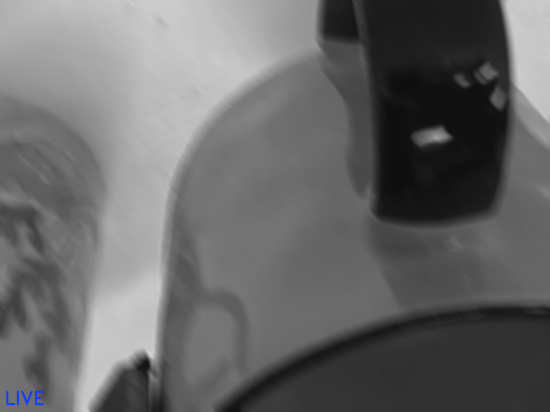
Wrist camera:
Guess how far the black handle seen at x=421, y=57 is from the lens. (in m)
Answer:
0.093
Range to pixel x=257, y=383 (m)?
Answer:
0.099
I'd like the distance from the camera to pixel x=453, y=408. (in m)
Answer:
0.167
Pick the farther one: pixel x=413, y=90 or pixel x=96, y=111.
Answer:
pixel x=96, y=111
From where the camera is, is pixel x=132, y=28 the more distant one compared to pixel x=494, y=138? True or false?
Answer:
true
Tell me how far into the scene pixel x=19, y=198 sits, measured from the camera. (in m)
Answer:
0.212
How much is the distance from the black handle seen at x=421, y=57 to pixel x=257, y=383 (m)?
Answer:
0.042
